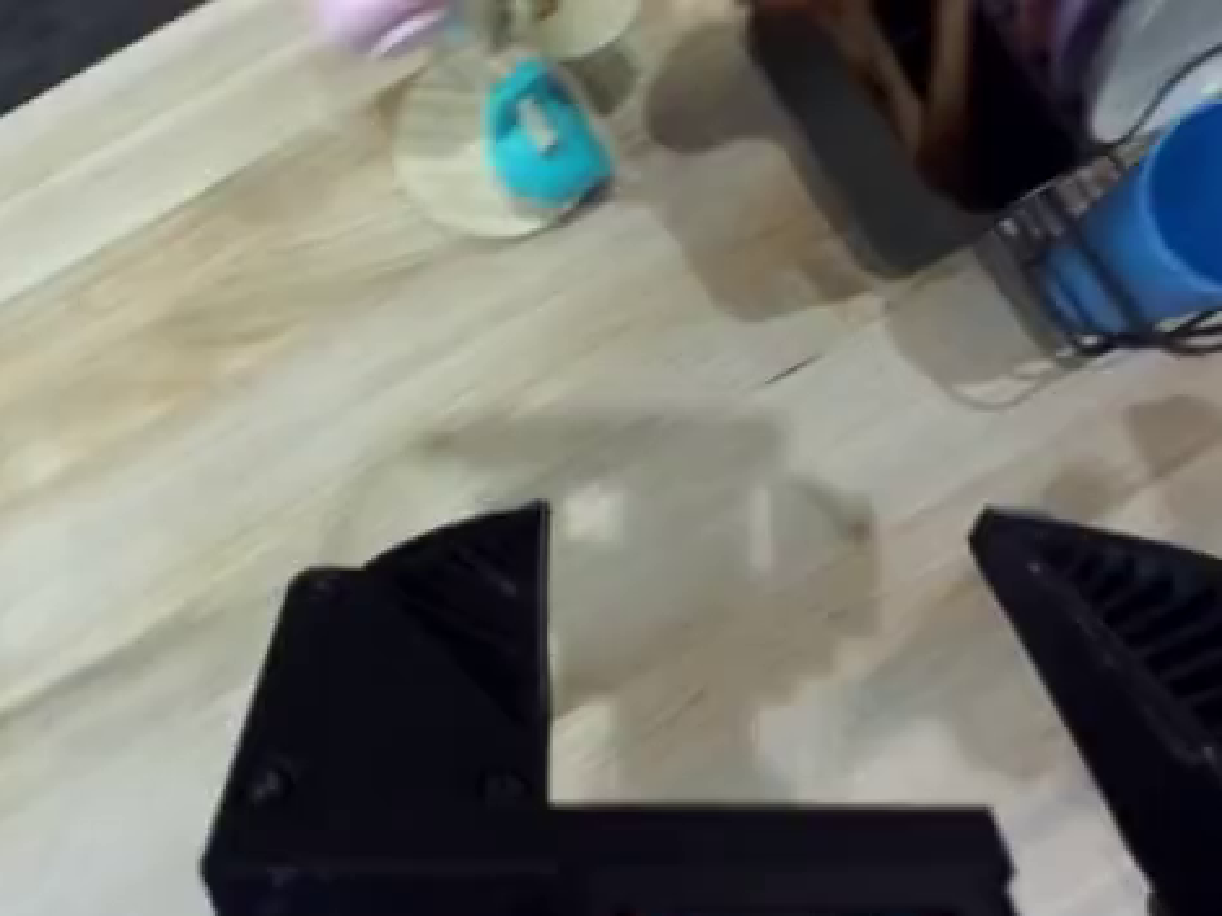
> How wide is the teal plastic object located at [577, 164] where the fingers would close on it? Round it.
0.05 m
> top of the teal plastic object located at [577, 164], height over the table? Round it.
0.10 m
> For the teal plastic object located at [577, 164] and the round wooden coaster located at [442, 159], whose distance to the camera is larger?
the round wooden coaster
